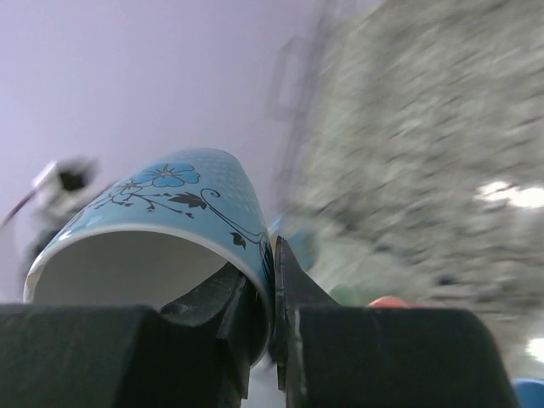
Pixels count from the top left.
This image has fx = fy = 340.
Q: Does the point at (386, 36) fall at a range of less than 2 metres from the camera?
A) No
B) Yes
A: B
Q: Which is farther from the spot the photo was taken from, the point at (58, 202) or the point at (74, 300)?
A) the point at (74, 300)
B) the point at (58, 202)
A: B
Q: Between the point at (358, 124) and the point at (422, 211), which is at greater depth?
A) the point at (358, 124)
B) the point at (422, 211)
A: A
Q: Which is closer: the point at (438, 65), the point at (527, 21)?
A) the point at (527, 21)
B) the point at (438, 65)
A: A
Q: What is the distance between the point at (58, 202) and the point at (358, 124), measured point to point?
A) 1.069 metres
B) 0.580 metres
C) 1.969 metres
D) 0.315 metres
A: B
